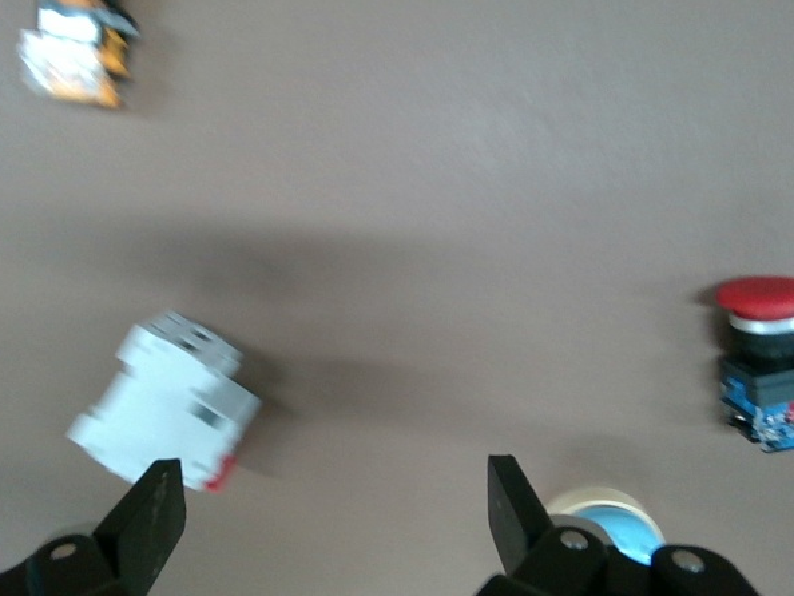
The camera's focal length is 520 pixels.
To push the white breaker off the farther of the photo's left and right edges, which side of it do I poke, right or left?
=> left
In the camera image, which way does the gripper travel when it goes straight from the red push button seen at 757,353 over to the white breaker: left or right?
=> left
